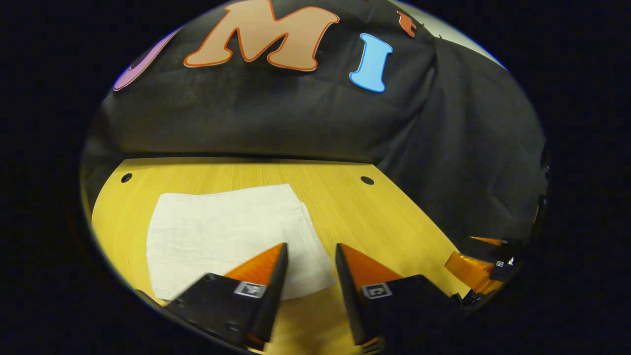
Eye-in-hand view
point (263, 109) depth value	34 centimetres.
the bench near (374, 217) depth value	39 centimetres.
point (264, 176) depth value	44 centimetres.
point (389, 163) depth value	68 centimetres.
